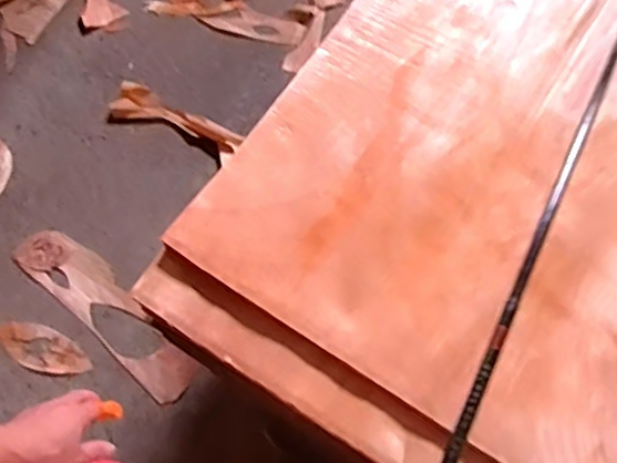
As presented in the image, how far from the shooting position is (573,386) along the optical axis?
1.037 metres

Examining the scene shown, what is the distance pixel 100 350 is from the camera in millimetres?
1441

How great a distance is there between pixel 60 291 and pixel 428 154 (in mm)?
877

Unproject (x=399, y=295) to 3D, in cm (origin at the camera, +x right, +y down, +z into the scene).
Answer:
(14.7, 10.3, 108.3)

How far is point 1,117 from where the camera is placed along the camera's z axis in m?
1.656

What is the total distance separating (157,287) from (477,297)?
0.517 metres

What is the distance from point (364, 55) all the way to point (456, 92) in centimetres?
18.4

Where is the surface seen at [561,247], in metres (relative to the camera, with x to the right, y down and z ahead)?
(0.425, 0.027, 1.137)

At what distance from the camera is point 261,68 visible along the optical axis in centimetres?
171.8

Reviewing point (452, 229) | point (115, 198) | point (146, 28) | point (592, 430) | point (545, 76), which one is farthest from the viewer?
point (146, 28)

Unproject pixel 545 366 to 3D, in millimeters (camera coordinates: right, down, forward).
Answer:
(372, 211, 1057)

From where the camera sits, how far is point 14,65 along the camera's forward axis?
1716 mm

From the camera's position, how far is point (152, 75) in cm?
171.6

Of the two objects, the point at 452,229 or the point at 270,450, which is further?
the point at 270,450

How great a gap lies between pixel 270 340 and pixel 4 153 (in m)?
0.958

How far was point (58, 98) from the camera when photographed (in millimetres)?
1688

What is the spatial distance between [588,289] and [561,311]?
2.49 inches

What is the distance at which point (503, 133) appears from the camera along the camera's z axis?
1.207 meters

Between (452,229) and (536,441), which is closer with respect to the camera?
(536,441)

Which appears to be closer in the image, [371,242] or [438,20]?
[371,242]

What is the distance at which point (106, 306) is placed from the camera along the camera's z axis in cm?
149.2

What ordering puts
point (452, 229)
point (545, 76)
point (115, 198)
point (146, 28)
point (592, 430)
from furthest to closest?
point (146, 28), point (115, 198), point (545, 76), point (452, 229), point (592, 430)

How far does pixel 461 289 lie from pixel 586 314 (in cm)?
20.5
